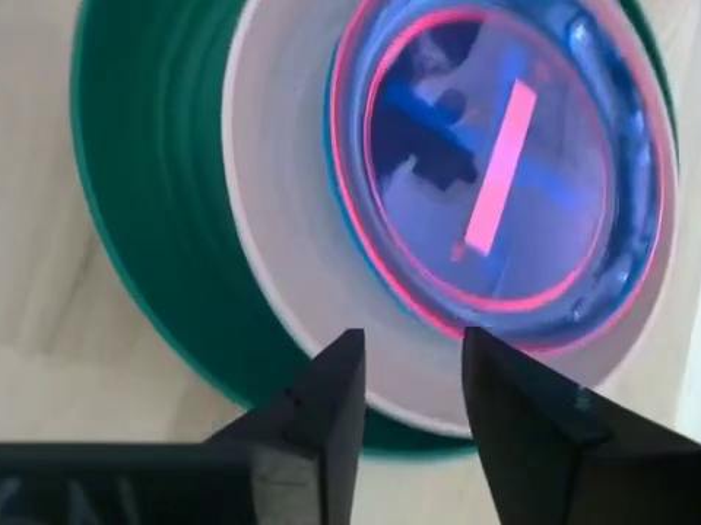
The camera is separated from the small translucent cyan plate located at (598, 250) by 191 mm.
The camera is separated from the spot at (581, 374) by 174 mm.
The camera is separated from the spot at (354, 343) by 95 mm.
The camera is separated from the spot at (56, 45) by 175 mm.
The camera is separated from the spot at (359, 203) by 157 mm.
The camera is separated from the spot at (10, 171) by 169 mm.
